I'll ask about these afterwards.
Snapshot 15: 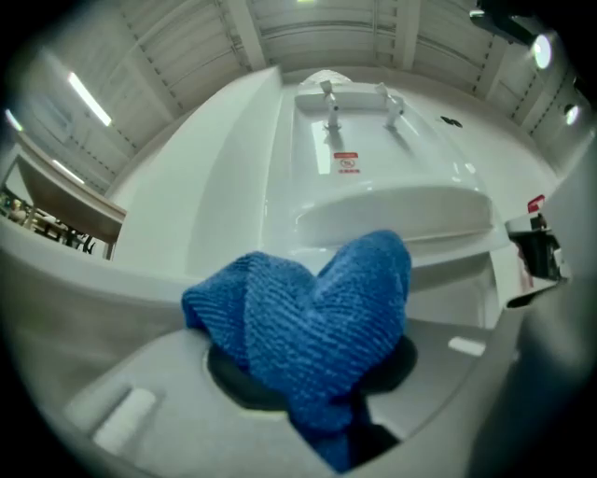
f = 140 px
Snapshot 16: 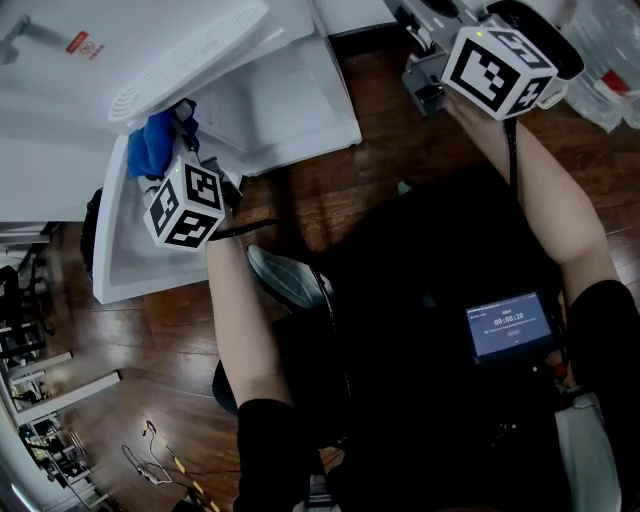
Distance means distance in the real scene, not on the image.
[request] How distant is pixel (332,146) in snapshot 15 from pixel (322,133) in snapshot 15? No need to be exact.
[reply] The distance separating pixel (322,133) in snapshot 15 and pixel (332,146) in snapshot 15 is roughly 2in.
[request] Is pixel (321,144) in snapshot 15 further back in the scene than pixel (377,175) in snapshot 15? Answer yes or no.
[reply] Yes.
